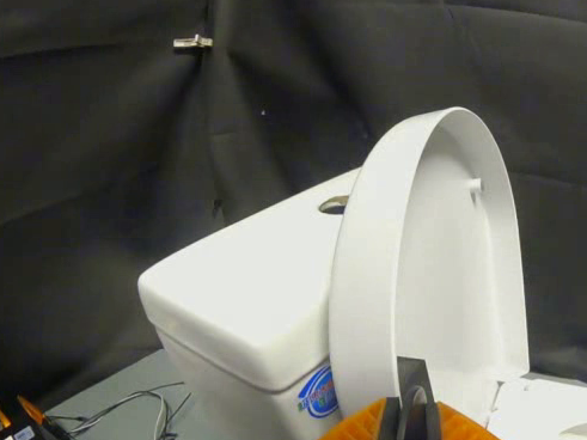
3D dist the tank at (238,305) to the flush button at (334,203) = 0.15 metres
3D dist the small round blue sticker at (319,392) to the pale grey floor panel at (142,421) = 0.86 metres
3D dist point (189,195) to point (245,263) = 1.00 metres
